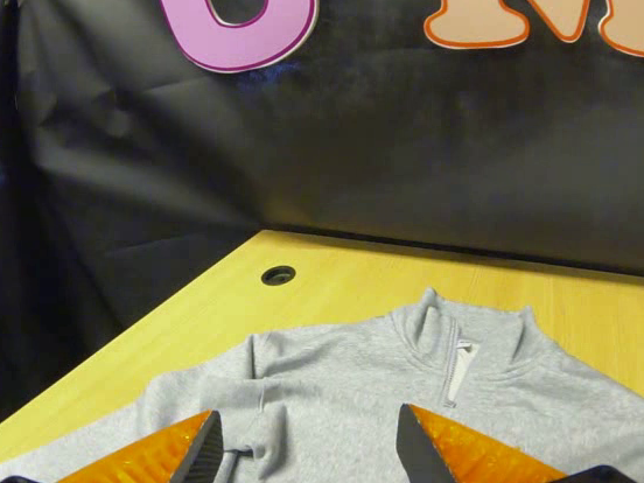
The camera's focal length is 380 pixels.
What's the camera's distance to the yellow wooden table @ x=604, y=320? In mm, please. Around 354 mm.
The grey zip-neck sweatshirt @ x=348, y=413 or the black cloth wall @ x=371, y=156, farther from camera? The more distant is the black cloth wall.
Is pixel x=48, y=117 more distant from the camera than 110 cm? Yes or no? no
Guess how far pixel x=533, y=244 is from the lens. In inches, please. Somewhere near 18.0 in.
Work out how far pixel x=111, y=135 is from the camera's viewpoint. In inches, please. The camera is 21.5 in from pixel x=111, y=135.
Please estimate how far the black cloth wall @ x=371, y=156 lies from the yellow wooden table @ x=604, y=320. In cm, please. It's about 39.1 cm.
